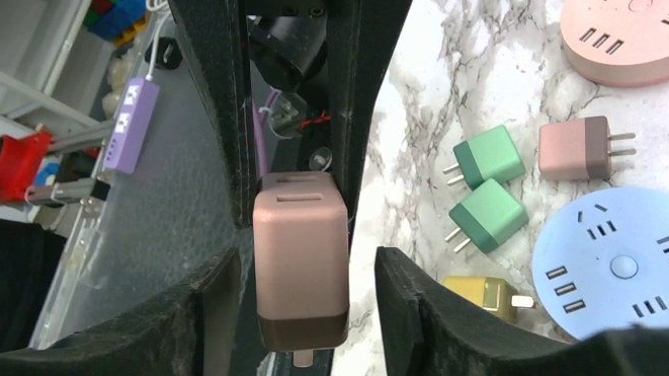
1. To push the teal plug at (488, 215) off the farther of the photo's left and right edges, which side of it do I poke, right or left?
right
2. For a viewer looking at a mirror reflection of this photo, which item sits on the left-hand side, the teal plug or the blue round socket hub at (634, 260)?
the blue round socket hub
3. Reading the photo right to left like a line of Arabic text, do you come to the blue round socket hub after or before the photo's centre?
before
